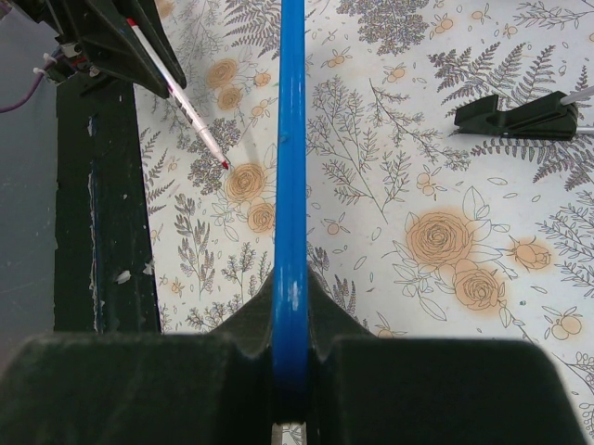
Q: Please tell me the depth of pixel (34, 418) as seen from the camera. Report lengths in centimeters. Round it.
A: Around 4 cm.
Q: Please tell me the depth of pixel (254, 95) as seen from the camera. Report lengths in centimeters. Round it.
A: It's roughly 36 cm from the lens.
Q: Please report the distance between the lens and pixel (24, 267). Report lengths in centimeters. Round it.
A: Roughly 40 cm.
Q: distance from camera to pixel (179, 141)? Report lengths in centimeters. Round it.
A: I'd estimate 38 cm.
Q: Find the depth of pixel (195, 242). Report lengths in centimeters. Round it.
A: I'd estimate 33 cm.
